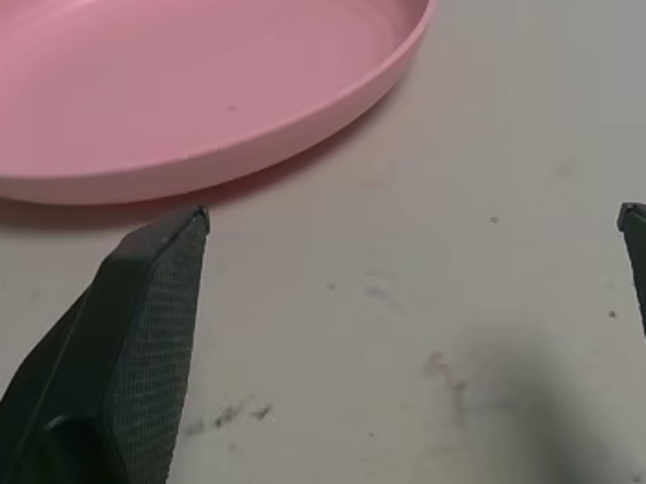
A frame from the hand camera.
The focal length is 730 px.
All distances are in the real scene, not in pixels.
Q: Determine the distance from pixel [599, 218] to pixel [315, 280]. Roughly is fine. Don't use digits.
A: eight centimetres
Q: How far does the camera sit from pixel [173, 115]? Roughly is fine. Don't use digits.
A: twenty-five centimetres
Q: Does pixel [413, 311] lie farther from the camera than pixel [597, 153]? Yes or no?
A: no
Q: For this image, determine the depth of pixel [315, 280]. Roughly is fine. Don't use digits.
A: nineteen centimetres
